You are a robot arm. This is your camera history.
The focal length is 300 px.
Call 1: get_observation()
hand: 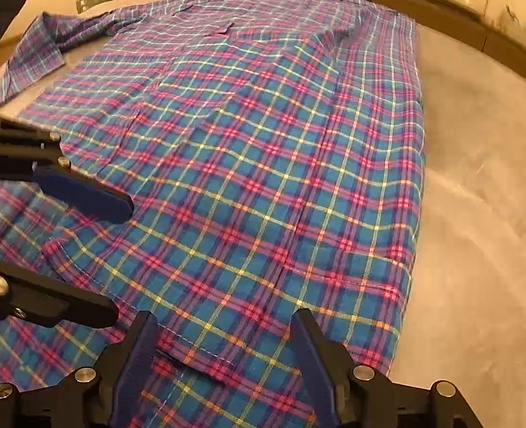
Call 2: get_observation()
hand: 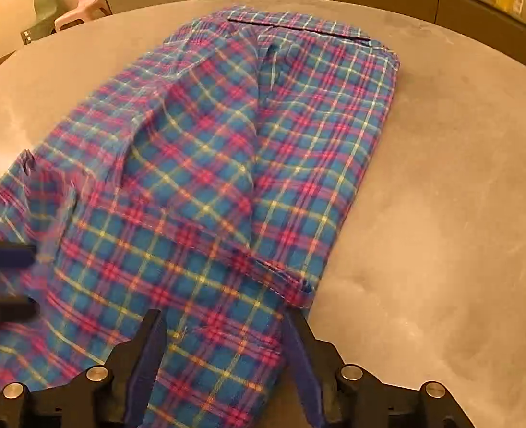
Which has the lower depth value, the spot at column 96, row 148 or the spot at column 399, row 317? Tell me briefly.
Should be the spot at column 399, row 317.
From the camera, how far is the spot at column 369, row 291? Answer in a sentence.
It's 0.145 m away.
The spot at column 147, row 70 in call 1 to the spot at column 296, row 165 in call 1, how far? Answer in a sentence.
They're about 0.193 m apart.
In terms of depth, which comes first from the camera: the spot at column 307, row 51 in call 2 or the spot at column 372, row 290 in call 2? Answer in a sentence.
That would be the spot at column 372, row 290 in call 2.
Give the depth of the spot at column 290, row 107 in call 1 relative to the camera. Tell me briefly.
Somewhere near 0.195 m.
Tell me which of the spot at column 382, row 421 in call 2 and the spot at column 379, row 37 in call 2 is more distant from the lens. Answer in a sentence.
The spot at column 379, row 37 in call 2 sits farther back.
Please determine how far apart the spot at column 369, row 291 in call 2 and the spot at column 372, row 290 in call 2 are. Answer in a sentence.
I get 0.002 m.
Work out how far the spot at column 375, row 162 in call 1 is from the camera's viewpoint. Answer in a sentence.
Its depth is about 0.167 m.
